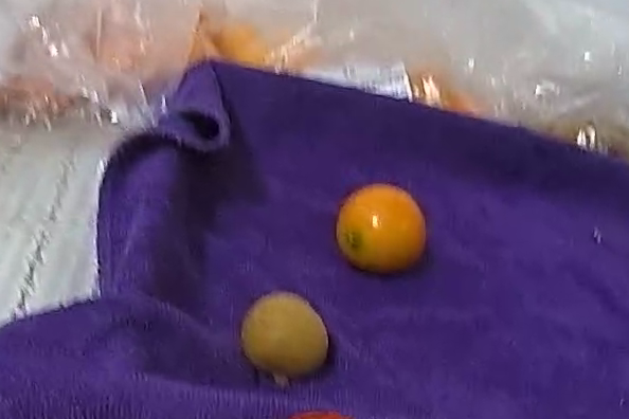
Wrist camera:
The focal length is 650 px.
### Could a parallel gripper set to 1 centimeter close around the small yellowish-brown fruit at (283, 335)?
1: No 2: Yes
1

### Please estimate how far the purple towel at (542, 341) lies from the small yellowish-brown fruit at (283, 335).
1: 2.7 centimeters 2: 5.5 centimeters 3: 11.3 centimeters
3

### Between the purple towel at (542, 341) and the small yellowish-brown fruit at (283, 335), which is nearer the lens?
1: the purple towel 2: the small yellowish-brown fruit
2

